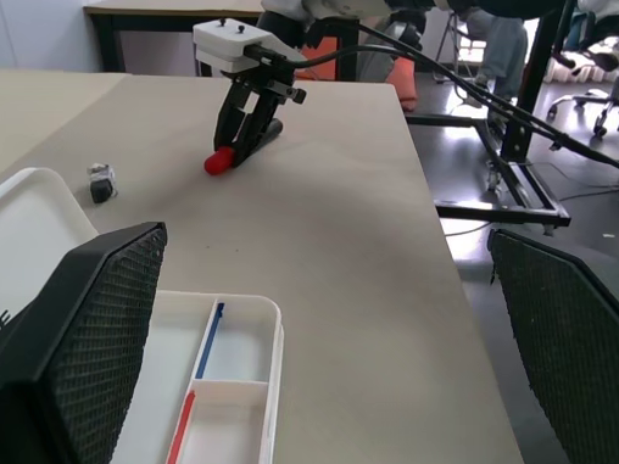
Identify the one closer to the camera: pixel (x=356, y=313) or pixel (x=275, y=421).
pixel (x=275, y=421)
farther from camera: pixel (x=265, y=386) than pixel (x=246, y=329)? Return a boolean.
False
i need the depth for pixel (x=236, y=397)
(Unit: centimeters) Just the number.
22.5
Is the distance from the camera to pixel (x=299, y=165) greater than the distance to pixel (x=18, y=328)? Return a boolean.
True
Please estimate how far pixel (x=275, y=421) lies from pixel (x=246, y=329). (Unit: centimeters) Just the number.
6.1
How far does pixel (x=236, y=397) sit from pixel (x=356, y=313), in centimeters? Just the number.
9.2
